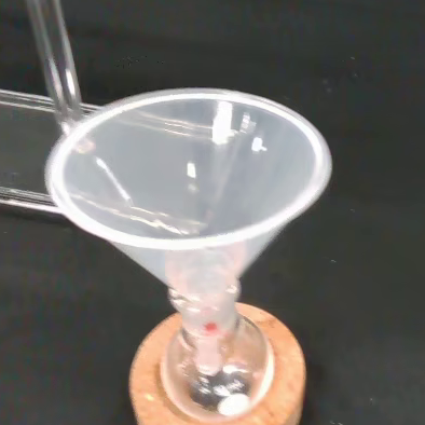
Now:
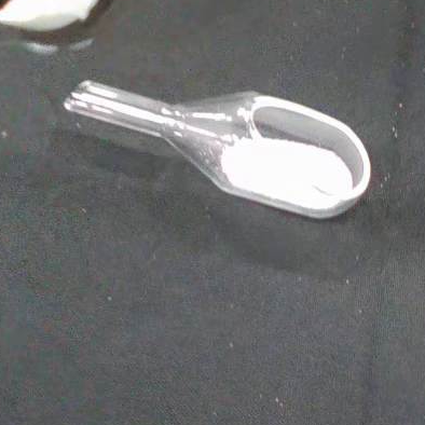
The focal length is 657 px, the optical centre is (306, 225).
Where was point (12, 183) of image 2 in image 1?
out of view
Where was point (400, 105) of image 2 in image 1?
out of view
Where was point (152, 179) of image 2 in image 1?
out of view
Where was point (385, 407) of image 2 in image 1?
out of view
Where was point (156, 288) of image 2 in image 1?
out of view
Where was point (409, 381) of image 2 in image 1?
out of view
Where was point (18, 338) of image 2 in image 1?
out of view
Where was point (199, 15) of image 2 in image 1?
out of view
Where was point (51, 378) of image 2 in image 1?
out of view
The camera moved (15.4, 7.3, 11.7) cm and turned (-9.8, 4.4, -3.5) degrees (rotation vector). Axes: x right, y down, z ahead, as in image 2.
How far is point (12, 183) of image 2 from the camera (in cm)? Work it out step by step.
In image 1: out of view, so can't triangulate
Depth ≈ 22.0 cm
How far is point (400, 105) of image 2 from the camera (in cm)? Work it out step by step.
In image 1: out of view, so can't triangulate
Depth ≈ 27.1 cm
